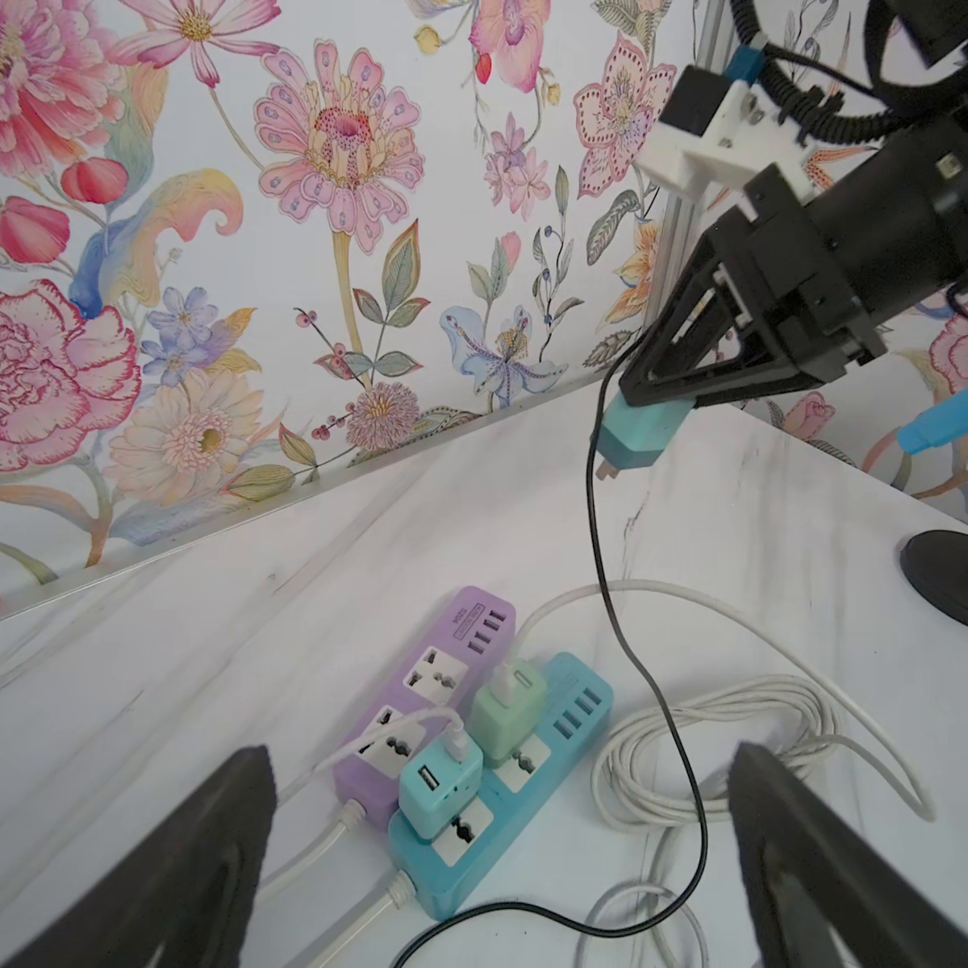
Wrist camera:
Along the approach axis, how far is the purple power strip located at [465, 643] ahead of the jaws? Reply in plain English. Approximately 22.9 centimeters.
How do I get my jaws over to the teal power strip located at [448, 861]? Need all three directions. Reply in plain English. 2.8 centimeters left, 20.5 centimeters down and 10.1 centimeters forward.
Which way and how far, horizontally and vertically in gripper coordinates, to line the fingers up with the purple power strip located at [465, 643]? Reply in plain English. It's 2.7 centimeters left and 18.7 centimeters down.
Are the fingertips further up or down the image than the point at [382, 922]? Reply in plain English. In the image, the fingertips appear further up.
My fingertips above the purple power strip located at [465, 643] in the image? No.
